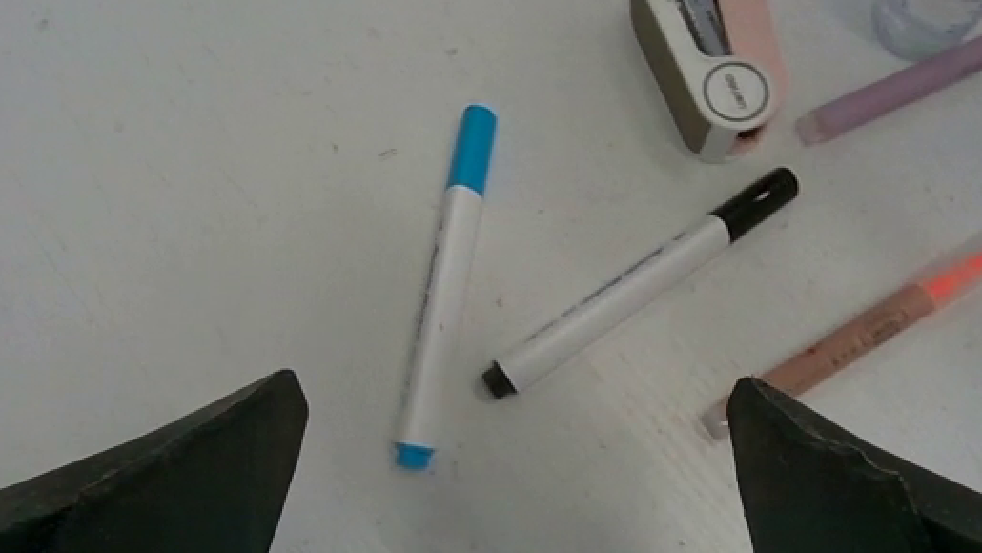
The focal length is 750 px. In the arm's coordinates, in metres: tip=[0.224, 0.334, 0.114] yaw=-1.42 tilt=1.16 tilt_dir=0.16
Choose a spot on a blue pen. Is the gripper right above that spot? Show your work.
Blue pen: at (441, 302)
Spot straight below the gripper: (535, 443)
Gap right in the image ≈ -0.031 m
Gap up in the image ≈ 0.044 m
Image right, in the arm's axes = (cos(yaw), sin(yaw)) = (cos(-1.42), sin(-1.42)) = (0.150, -0.989)
Image up, in the arm's axes = (-sin(yaw), cos(yaw)) = (0.989, 0.150)
Move = gap right · image right + gap up · image up = -0.031 · (0.150, -0.989) + 0.044 · (0.989, 0.150) = (0.039, 0.037) m
Target = tip + move = (0.224, 0.334) + (0.039, 0.037) = (0.263, 0.371) m
Distance to move = √(0.039² + 0.037²) = 0.054 m
Lined up (within 0.02 m)? 0.054 ≥ 0.02, so no
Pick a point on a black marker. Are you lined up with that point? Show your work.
Black marker: at (641, 283)
Spot straight below the gripper: (535, 443)
Gap right in the image ≈ 0.034 m
Gap up in the image ≈ 0.051 m
Image right, in the arm's axes = (cos(yaw), sin(yaw)) = (cos(-1.42), sin(-1.42)) = (0.150, -0.989)
Image up, in the arm's axes = (-sin(yaw), cos(yaw)) = (0.989, 0.150)
Move = gap right · image right + gap up · image up = 0.034 · (0.150, -0.989) + 0.051 · (0.989, 0.150) = (0.056, -0.026) m
Target = tip + move = (0.224, 0.334) + (0.056, -0.026) = (0.280, 0.308) m
Distance to move = √(0.056² + (-0.026)²) = 0.062 m
Lined up (within 0.02 m)? 0.062 ≥ 0.02, so no
